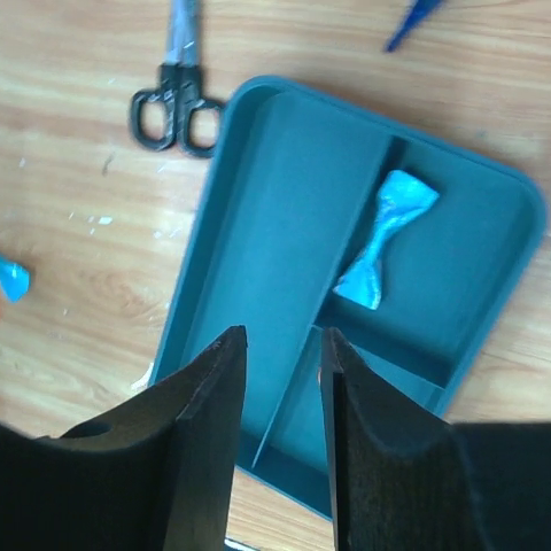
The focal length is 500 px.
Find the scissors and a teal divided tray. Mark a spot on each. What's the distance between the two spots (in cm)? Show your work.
Scissors: pixel (176, 92), depth: about 26.8 cm
Teal divided tray: pixel (308, 154), depth: about 25.8 cm
Offset in the image plane: about 8.0 cm
Depth offset = 26.8 - 25.8 = 1.0 cm
Total distance = sqrt(offset in the image plane^2 + depth offset^2) = sqrt(8.0^2 + 1.0^2) = 8.1 cm
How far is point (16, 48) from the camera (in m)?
0.30
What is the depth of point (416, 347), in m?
0.27
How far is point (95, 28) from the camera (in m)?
0.28
